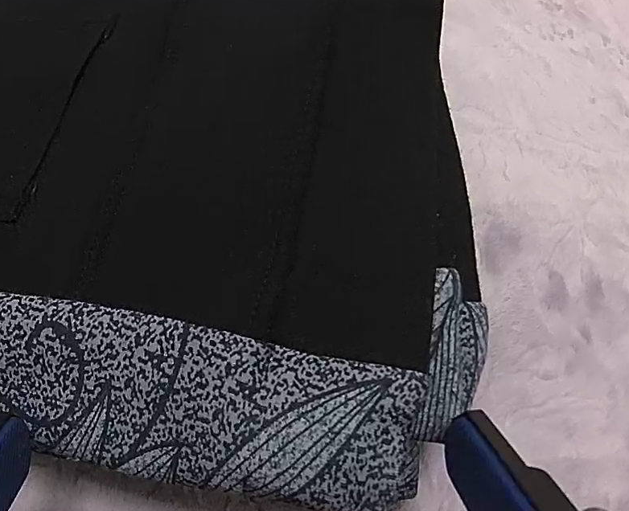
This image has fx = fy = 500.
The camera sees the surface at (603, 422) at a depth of 17 cm.
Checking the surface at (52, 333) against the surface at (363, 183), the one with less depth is the surface at (52, 333).
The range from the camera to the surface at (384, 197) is 14 cm.
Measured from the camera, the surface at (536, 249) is 21 cm away.
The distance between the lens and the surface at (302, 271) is 13 cm.
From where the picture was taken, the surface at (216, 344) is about 11 cm away.
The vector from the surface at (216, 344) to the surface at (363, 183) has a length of 6 cm.
